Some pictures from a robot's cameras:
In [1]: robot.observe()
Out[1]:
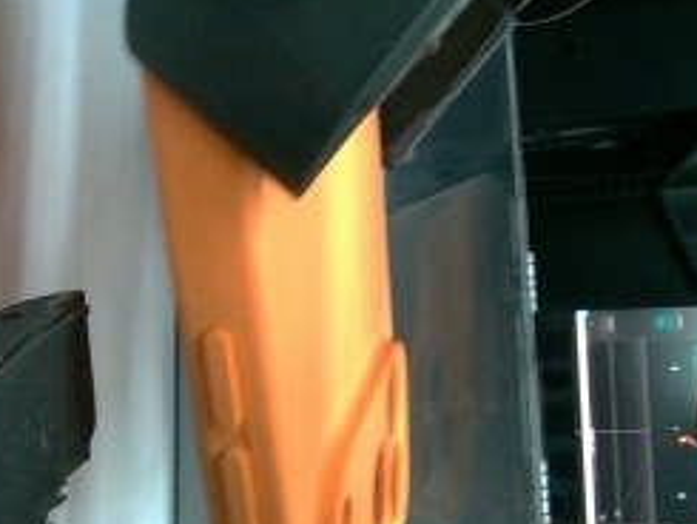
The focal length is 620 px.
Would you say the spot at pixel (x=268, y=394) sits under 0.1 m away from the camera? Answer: yes
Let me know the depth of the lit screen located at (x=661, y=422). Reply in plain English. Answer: About 1.39 m from the camera.
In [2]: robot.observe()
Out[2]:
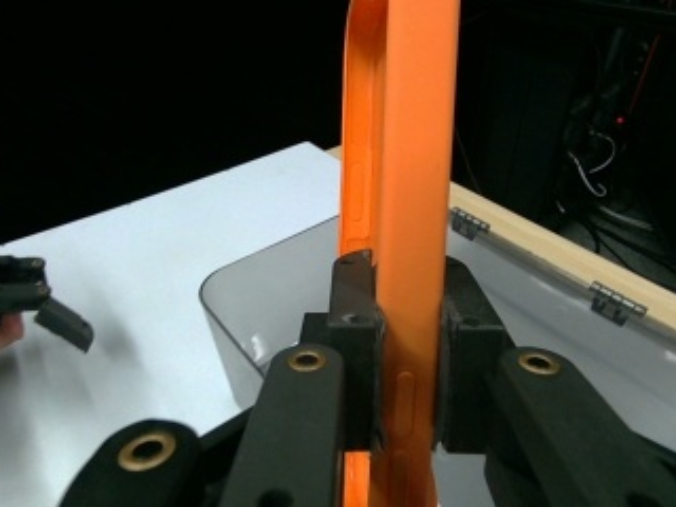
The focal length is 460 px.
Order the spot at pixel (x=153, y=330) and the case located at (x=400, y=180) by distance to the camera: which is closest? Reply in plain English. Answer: The case located at (x=400, y=180) is closer to the camera.
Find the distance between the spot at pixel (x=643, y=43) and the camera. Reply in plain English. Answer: Roughly 1.45 m.
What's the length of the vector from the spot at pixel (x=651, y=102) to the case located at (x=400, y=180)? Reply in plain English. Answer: The distance is about 1.81 m.
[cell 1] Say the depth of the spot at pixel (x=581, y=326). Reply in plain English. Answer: Looks like 1.42 m.
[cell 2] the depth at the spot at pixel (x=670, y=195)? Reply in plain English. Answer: Roughly 1.32 m from the viewpoint.
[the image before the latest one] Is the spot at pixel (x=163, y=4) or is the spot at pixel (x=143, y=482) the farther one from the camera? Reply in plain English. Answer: That would be the spot at pixel (x=143, y=482).
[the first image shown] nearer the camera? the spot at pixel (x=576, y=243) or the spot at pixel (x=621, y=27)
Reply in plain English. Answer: The spot at pixel (x=621, y=27) is in front.
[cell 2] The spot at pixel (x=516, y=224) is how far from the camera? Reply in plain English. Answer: Somewhere near 0.50 m.
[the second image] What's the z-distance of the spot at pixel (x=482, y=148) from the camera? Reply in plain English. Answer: Somewhere near 1.44 m.
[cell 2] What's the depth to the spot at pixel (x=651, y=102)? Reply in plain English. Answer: 1.49 m.
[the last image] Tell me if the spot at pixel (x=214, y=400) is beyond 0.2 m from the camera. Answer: yes
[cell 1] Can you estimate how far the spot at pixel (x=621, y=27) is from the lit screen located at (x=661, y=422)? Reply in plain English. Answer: ~0.86 m
